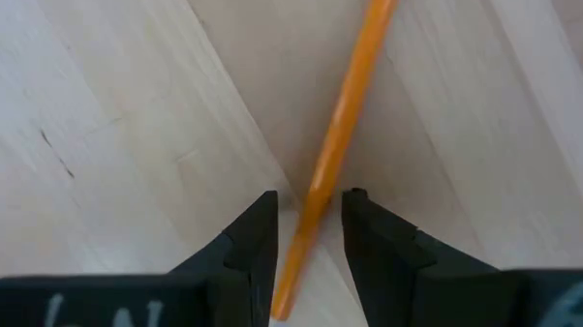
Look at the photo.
Operator: Q: fingertip offset to the orange pencil in gripper frame (millimeters)?
Robot: right: 18, up: 64, forward: 5
